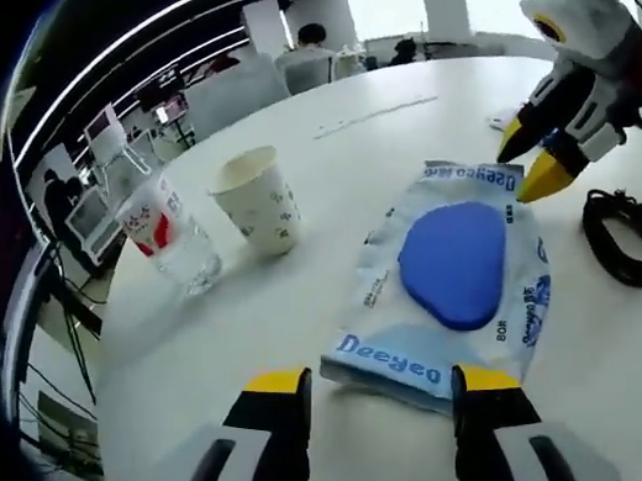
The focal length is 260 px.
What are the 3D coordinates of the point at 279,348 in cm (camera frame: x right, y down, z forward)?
(-3.1, 7.3, 16.8)

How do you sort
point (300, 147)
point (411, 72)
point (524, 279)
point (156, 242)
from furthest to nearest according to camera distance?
point (411, 72) → point (300, 147) → point (156, 242) → point (524, 279)

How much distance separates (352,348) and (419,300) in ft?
0.172

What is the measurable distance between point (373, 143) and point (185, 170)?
517 millimetres

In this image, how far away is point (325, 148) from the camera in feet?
1.252

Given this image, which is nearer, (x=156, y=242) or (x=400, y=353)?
(x=400, y=353)

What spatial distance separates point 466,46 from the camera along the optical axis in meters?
1.604

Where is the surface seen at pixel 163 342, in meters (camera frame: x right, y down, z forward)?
(-0.160, 0.093, 0.210)

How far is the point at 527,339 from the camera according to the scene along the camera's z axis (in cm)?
10.5

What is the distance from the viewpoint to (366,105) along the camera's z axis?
0.511 metres

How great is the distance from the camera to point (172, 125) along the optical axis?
2749 millimetres

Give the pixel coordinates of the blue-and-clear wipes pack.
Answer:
(453,283)

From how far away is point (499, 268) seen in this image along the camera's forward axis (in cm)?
14.1

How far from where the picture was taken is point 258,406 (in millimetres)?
76

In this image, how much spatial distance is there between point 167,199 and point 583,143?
0.310 metres

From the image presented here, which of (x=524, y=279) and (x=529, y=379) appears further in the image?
(x=524, y=279)

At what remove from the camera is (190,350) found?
0.629ft

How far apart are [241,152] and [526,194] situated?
52.0 centimetres
